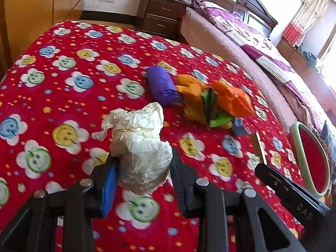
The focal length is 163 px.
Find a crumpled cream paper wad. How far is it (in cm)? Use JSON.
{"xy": [140, 141], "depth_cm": 9.1}
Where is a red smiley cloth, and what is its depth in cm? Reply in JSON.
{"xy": [42, 120], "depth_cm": 15.7}
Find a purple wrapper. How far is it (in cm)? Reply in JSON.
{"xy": [161, 86], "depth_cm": 21.6}
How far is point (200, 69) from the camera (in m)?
0.336
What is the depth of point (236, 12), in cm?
164.6
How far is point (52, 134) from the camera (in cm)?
15.1
